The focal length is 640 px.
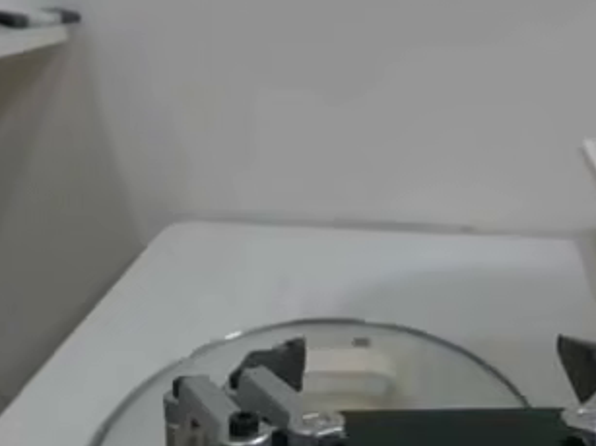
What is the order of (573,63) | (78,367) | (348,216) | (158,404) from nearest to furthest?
(158,404) < (78,367) < (573,63) < (348,216)

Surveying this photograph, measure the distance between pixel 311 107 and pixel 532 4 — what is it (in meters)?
0.25

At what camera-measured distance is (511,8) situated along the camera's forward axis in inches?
23.54

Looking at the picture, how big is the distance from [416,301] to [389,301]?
24 mm

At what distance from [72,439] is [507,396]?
285 mm

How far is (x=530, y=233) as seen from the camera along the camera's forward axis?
0.69 m

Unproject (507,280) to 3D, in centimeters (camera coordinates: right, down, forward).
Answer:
(20.2, 5.5, 59.3)

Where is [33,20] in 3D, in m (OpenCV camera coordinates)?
(-0.246, -0.192, 0.642)

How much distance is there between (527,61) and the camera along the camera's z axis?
24.21 inches

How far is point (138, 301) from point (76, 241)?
0.809ft

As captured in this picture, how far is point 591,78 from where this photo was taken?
0.61 m

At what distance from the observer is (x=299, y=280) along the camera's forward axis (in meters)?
0.60

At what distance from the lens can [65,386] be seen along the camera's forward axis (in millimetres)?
476

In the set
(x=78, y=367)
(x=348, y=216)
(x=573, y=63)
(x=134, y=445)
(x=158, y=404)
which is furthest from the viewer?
(x=348, y=216)

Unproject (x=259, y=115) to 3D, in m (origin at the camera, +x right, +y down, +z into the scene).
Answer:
(-0.038, -0.115, 0.691)

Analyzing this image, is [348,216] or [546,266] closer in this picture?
[546,266]

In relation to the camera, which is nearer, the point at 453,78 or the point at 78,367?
the point at 78,367

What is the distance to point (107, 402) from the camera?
1.501ft

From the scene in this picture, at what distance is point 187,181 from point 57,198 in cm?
15.3

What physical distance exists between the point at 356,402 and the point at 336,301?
18.7cm

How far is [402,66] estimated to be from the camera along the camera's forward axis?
642 mm

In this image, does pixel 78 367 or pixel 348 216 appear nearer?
pixel 78 367

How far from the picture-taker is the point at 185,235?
0.70 metres
